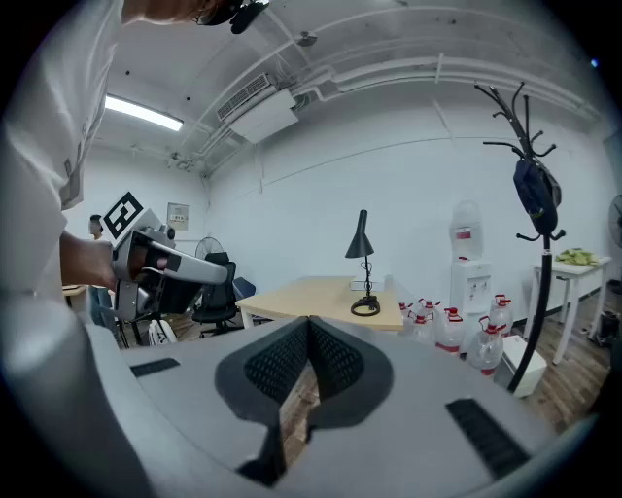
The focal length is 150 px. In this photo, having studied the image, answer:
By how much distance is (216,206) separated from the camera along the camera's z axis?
2853 millimetres

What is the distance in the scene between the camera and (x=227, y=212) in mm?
2622

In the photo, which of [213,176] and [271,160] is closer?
[271,160]

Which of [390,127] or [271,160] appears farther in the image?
[271,160]

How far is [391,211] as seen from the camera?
4.556 ft

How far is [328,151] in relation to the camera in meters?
1.70

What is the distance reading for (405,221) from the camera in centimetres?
132.1

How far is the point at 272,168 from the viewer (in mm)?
2128

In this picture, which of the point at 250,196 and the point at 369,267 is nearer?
the point at 369,267

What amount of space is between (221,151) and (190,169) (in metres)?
0.93

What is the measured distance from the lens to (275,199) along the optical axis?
6.790 ft

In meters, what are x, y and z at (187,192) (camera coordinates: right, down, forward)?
(-2.756, -1.188, 2.572)

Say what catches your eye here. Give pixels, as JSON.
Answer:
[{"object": "coat rack", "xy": [532, 194]}]

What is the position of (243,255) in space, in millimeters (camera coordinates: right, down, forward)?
(-1163, 166, 2376)

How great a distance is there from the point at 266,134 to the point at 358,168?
4.917 ft

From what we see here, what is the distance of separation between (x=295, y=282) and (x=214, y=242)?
1.87m

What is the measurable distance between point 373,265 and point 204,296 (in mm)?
2030

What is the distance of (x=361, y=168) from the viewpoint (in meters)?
1.52
